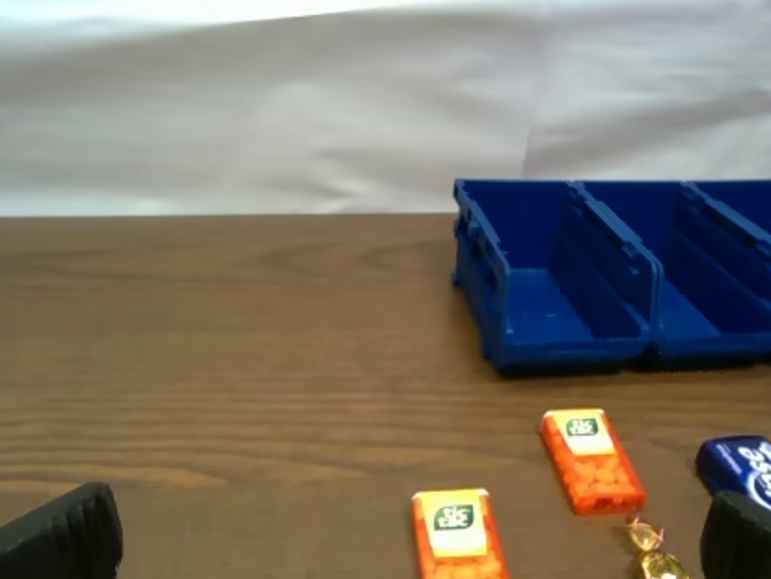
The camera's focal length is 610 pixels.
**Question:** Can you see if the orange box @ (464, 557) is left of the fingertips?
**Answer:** no

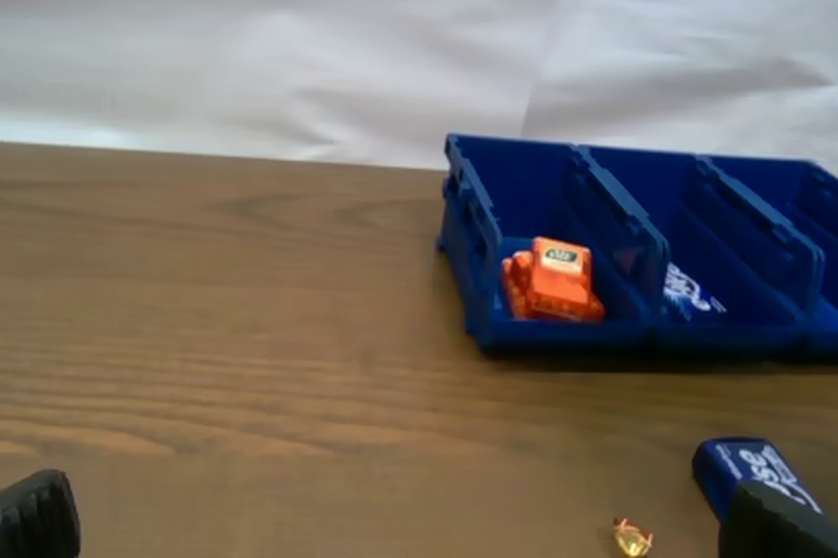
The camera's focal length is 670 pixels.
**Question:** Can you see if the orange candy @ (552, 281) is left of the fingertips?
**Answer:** no

